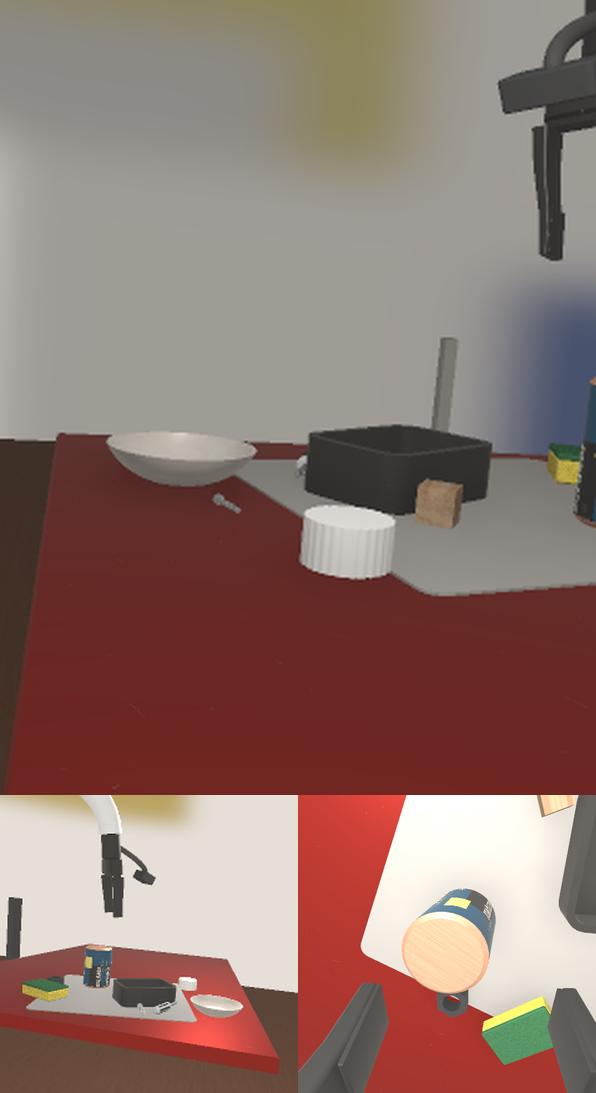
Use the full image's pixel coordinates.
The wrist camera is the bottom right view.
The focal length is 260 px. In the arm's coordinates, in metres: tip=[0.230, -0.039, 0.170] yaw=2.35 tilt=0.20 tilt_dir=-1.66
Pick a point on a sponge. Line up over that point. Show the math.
Sponge: at (519, 1031)
Where the gripper would land: (494, 902)
Gap right in the picture ≈ 0.043 m
Gap up in the picture ≈ -0.157 m
Picture right, in the arm's axes = (cos(yaw), sin(yaw)) = (cos(2.35), sin(2.35)) = (-0.703, 0.711)
Picture up, in the arm's axes = (-sin(yaw), cos(yaw)) = (-0.711, -0.703)
Move = gap right × picture right + gap up × picture up = 0.043 × (-0.703, 0.711) + (-0.157) × (-0.711, -0.703) = (0.081, 0.141) m
New position = tip + move = (0.230, -0.039) + (0.081, 0.141) = (0.311, 0.102) m
Distance to move = √(0.081² + 0.141²) = 0.163 m
Lined up already (within 0.02 m)? 0.163 ≥ 0.02, so no
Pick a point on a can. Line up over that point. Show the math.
Can: at (451, 942)
Where the gripper would land: (494, 902)
Gap right in the picture ≈ -0.027 m
Gap up in the picture ≈ -0.009 m
Picture right, in the arm's axes = (cos(yaw), sin(yaw)) = (cos(2.35), sin(2.35)) = (-0.703, 0.711)
Picture up, in the arm's axes = (-sin(yaw), cos(yaw)) = (-0.711, -0.703)
Move = gap right × picture right + gap up × picture up = -0.027 × (-0.703, 0.711) + (-0.009) × (-0.711, -0.703) = (0.025, -0.013) m
New position = tip + move = (0.230, -0.039) + (0.025, -0.013) = (0.255, -0.052) m
Distance to move = √(0.025² + (-0.013)²) = 0.028 m
Lined up already (within 0.02 m)? 0.028 ≥ 0.02, so no
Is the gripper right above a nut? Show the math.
Nut: at (452, 1006)
Where the gripper would land: (494, 902)
Gap right in the picture ≈ -0.046 m
Gap up in the picture ≈ -0.144 m
Picture right, in the arm's axes = (cos(yaw), sin(yaw)) = (cos(2.35), sin(2.35)) = (-0.703, 0.711)
Picture up, in the arm's axes = (-sin(yaw), cos(yaw)) = (-0.711, -0.703)
Move = gap right × picture right + gap up × picture up = -0.046 × (-0.703, 0.711) + (-0.144) × (-0.711, -0.703) = (0.135, 0.069) m
New position = tip + move = (0.230, -0.039) + (0.135, 0.069) = (0.365, 0.030) m
Distance to move = √(0.135² + 0.069²) = 0.152 m
Lined up (within 0.02 m)? 0.152 ≥ 0.02, so no
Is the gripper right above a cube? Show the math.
Cube: at (554, 803)
Where the gripper would land: (494, 902)
Gap right in the picture ≈ 0.050 m
Gap up in the picture ≈ 0.099 m
Picture right, in the arm's axes = (cos(yaw), sin(yaw)) = (cos(2.35), sin(2.35)) = (-0.703, 0.711)
Picture up, in the arm's axes = (-sin(yaw), cos(yaw)) = (-0.711, -0.703)
Move = gap right × picture right + gap up × picture up = 0.050 × (-0.703, 0.711) + 0.099 × (-0.711, -0.703) = (-0.106, -0.034) m
New position = tip + move = (0.230, -0.039) + (-0.106, -0.034) = (0.124, -0.073) m
Distance to move = √((-0.106)² + (-0.034)²) = 0.111 m
Lined up (within 0.02 m)? 0.111 ≥ 0.02, so no
